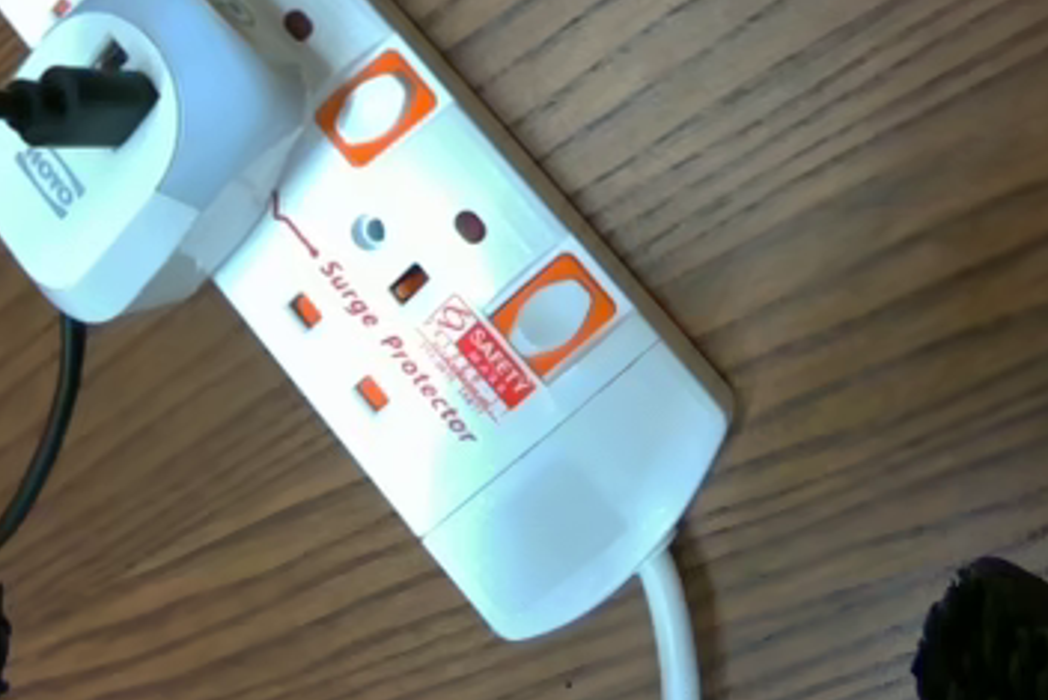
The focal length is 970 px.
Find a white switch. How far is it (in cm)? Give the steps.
Location: (549, 320)
Opposite edges: (521, 348), (582, 287)
Apparent size = √((582 − 521)² + (348 − 287)²) = 86 px
Actual size ≈ 1.7 cm
Depth = focal length × actual size / apparent size = 970 × 1.7 / 86 = 19.2 cm
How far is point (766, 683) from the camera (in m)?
0.204
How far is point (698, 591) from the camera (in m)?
0.207
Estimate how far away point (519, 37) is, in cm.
20.7
